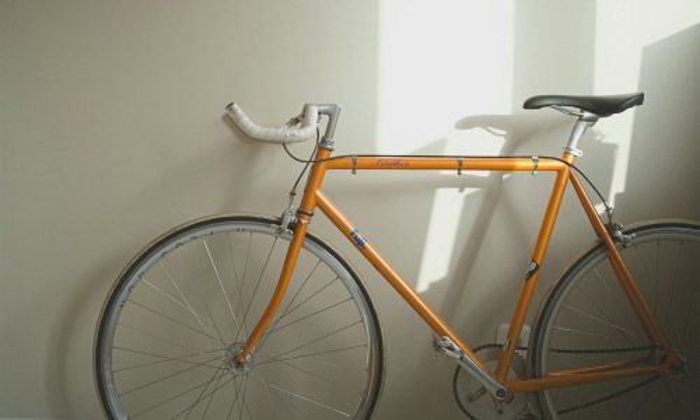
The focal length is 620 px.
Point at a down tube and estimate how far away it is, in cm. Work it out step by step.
Location: (394, 276)
Edges: (317, 191), (486, 371)
Size in the image = √((486 − 317)² + (371 − 191)²) = 247 px
True size ≈ 55.1 cm
Depth = focal length × true size / size in the image = 620 × 55.1 / 247 = 138.3 cm
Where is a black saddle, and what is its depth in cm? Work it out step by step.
Location: (588, 102)
Edges: (522, 104), (643, 102)
Size in the image = √((643 − 522)² + (104 − 102)²) = 121 px
True size ≈ 26.7 cm
Depth = focal length × true size / size in the image = 620 × 26.7 / 121 = 136.8 cm
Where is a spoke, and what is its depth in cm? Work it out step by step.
Location: (311, 354)
Edges: (255, 364), (366, 345)
Size in the image = √((366 − 255)² + (364 − 345)²) = 113 px
True size ≈ 29.3 cm
Depth = focal length × true size / size in the image = 620 × 29.3 / 113 = 160.8 cm
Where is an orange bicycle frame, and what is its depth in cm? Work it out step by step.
Location: (532, 275)
Edges: (301, 203), (662, 333)
Size in the image = √((662 − 301)² + (333 − 203)²) = 384 px
True size ≈ 86.4 cm
Depth = focal length × true size / size in the image = 620 × 86.4 / 384 = 139.5 cm
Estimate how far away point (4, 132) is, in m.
1.55
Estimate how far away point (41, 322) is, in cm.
160.0
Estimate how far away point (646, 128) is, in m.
1.53
